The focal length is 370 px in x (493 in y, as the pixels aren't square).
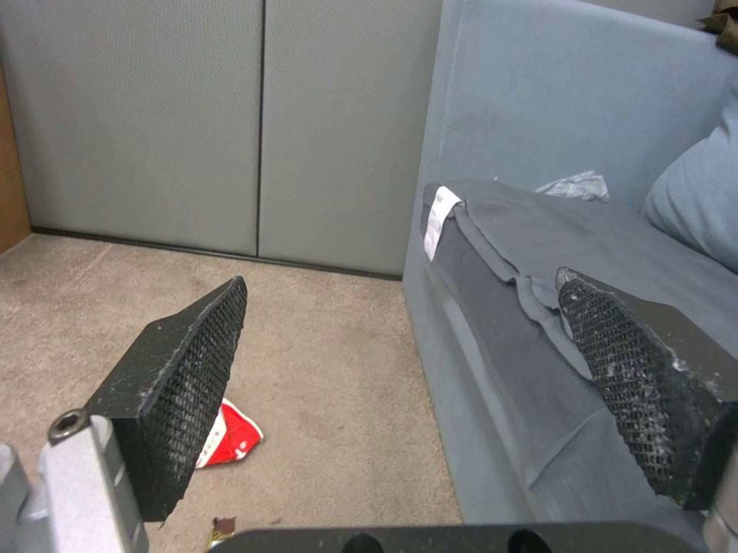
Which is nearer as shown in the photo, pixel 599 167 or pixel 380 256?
pixel 599 167

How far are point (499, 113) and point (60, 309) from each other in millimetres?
982

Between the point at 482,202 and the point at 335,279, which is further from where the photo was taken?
the point at 335,279

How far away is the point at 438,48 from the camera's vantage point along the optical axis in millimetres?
840

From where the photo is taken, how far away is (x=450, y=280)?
0.550 metres

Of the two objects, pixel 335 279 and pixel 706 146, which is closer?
pixel 706 146

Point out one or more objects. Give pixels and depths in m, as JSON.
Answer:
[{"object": "red packet", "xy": [229, 441], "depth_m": 0.591}]

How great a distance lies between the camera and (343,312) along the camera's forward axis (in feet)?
3.171

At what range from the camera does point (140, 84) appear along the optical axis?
890 mm

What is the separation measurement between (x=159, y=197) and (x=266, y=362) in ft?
1.677

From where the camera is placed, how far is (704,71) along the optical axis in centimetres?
74.3

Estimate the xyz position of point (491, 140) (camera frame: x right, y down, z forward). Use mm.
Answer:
(260, -219, 791)

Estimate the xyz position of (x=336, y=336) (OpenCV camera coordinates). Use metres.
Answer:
(-0.078, 0.104, 0.890)

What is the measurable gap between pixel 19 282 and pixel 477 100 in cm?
104.1

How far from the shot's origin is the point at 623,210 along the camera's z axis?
740mm

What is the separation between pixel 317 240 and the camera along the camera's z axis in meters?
1.102

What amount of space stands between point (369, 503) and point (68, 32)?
3.261 ft

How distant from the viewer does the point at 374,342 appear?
0.890m
